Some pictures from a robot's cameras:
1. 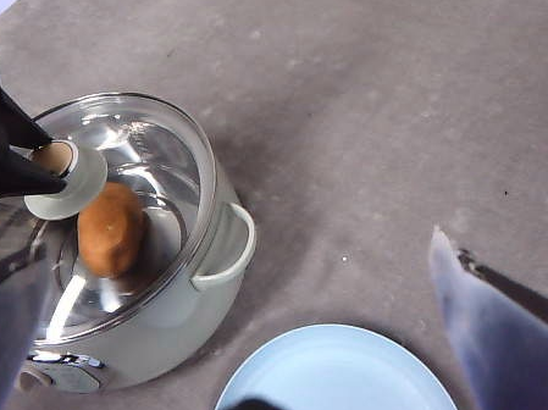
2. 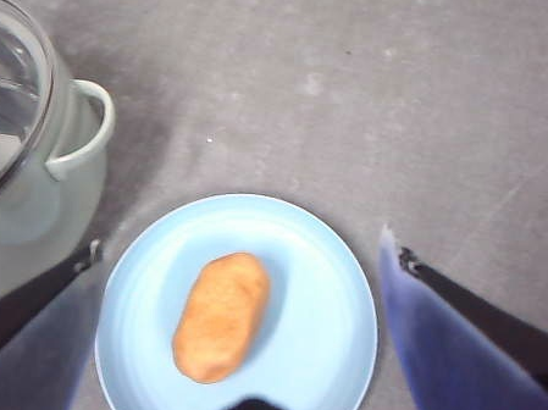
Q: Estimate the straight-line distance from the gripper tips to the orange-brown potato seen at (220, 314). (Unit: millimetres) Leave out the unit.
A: 240
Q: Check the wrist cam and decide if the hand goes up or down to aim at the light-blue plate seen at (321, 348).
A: down
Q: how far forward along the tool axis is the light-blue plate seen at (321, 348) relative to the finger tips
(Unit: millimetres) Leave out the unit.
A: 201
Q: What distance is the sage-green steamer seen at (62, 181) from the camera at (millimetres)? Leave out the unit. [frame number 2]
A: 379
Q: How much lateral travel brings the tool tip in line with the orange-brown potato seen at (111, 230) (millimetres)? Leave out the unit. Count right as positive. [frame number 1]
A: -115
